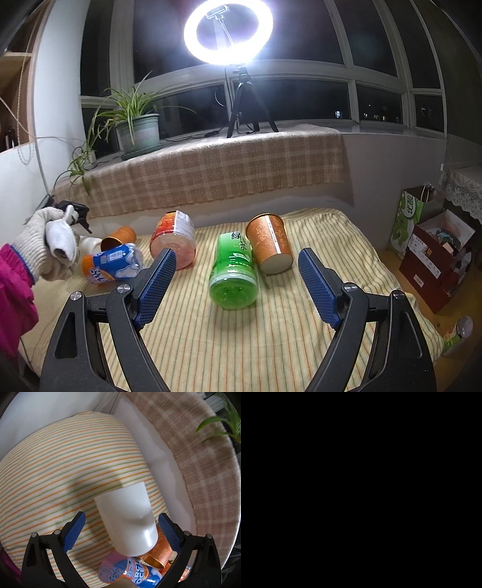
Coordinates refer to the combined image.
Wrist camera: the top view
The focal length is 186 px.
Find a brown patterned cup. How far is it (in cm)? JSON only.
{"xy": [269, 241], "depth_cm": 26.5}
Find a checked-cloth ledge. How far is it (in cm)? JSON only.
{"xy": [211, 169], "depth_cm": 39.7}
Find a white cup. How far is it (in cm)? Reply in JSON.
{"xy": [90, 244], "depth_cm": 29.9}
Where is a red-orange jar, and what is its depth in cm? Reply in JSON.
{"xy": [175, 238], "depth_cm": 28.5}
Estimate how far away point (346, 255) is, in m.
0.270
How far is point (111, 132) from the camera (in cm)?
92.6
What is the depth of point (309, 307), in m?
0.200
